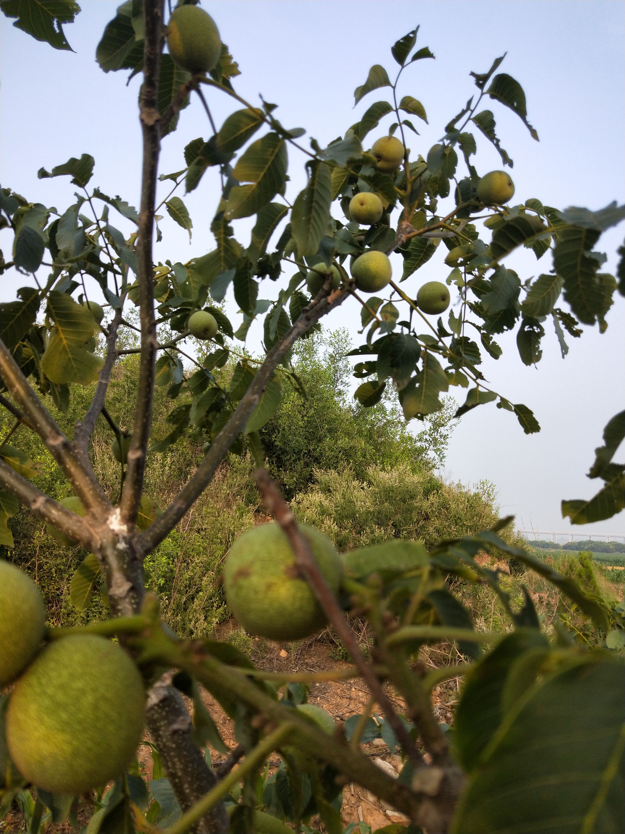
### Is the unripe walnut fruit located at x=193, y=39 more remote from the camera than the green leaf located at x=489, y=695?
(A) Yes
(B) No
(A) Yes

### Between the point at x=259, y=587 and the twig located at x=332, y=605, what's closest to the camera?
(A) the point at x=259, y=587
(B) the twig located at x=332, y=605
(B) the twig located at x=332, y=605

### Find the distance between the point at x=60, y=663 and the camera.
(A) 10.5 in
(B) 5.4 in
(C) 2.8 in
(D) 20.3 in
(A) 10.5 in

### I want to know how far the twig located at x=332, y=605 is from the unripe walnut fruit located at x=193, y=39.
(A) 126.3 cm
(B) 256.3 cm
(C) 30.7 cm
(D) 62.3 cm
(C) 30.7 cm

